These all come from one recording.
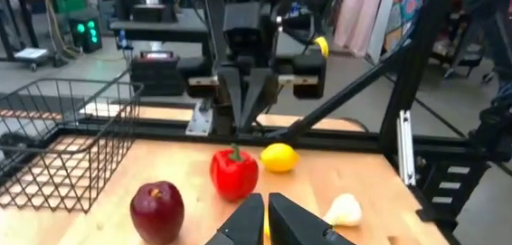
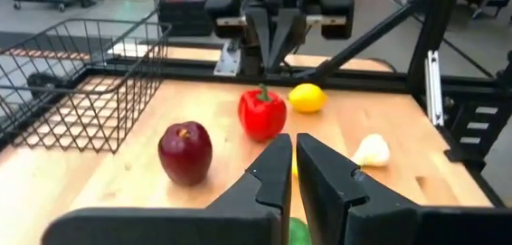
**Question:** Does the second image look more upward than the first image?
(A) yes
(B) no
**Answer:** B

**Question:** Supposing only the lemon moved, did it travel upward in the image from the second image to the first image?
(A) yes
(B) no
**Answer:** B

